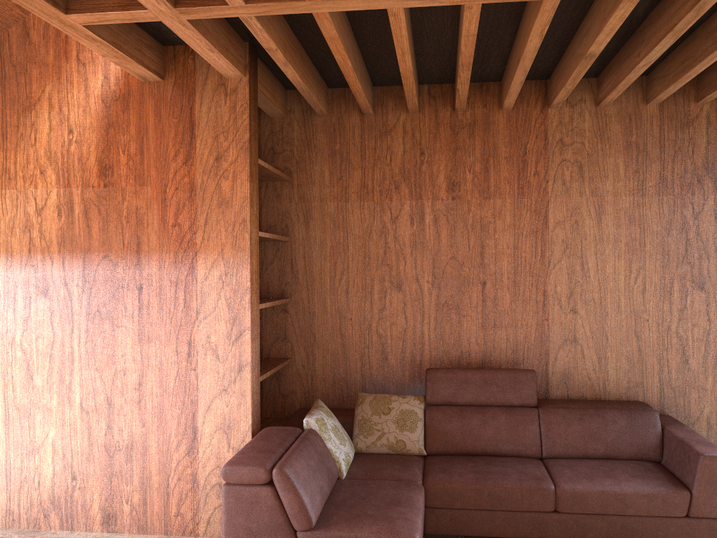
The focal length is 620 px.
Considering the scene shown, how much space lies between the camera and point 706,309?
3.62 m

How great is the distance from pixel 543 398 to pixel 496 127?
5.44 ft

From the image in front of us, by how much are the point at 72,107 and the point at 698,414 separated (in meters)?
3.86

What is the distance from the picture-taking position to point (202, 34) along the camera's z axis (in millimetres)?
2514

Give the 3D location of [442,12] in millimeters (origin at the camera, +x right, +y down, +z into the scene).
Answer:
(323, -1141, 2730)

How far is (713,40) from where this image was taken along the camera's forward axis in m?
2.75

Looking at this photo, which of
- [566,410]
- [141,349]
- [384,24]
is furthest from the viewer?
[566,410]

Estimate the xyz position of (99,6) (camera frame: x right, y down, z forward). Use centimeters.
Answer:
(-99, -98, 229)

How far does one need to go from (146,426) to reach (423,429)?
1472mm

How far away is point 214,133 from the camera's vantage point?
3.09m

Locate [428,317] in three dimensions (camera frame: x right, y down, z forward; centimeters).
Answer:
(37, 28, 381)

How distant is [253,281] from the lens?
123 inches

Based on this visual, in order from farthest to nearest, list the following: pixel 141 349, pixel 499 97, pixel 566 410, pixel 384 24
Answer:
pixel 499 97
pixel 566 410
pixel 141 349
pixel 384 24

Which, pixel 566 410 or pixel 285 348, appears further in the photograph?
pixel 285 348

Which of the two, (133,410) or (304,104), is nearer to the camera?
(133,410)

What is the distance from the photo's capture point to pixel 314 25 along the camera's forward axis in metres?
2.86

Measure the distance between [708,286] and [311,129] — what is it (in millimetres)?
2544

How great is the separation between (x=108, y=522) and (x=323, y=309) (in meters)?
1.64

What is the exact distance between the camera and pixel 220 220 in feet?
10.1

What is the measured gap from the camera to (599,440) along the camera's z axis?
11.0ft

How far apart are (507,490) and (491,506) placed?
111 millimetres

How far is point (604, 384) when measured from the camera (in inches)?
145

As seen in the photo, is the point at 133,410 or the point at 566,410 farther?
the point at 566,410
